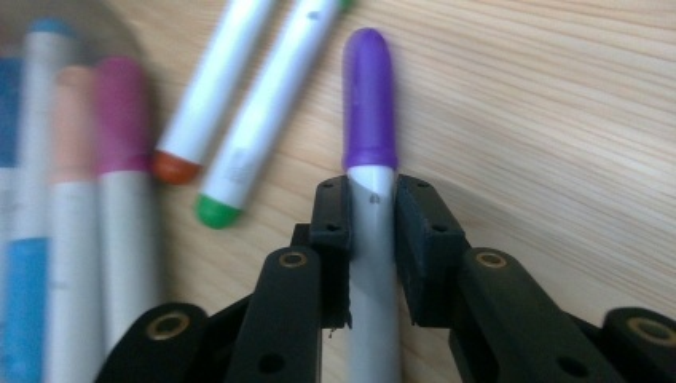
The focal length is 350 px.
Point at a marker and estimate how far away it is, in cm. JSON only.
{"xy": [193, 125], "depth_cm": 11.9}
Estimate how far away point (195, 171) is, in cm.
12.3
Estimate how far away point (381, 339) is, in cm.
8.6
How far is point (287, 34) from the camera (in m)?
0.12
